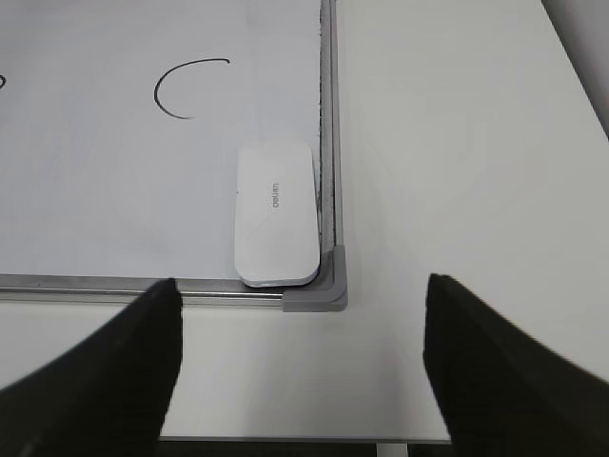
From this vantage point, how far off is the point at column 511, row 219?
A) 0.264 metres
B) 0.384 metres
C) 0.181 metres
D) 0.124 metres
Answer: B
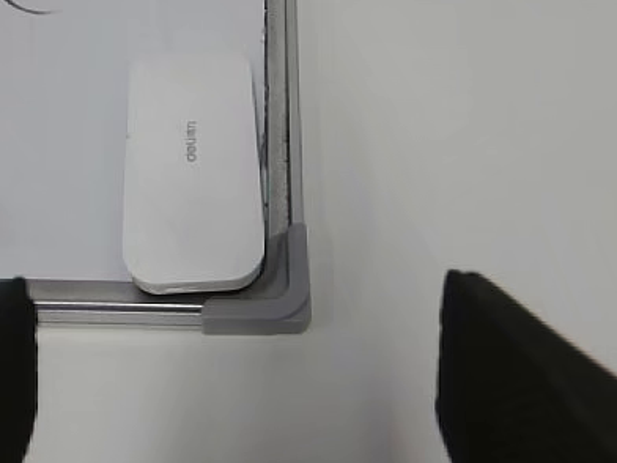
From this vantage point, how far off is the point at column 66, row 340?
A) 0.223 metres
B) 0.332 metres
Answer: B
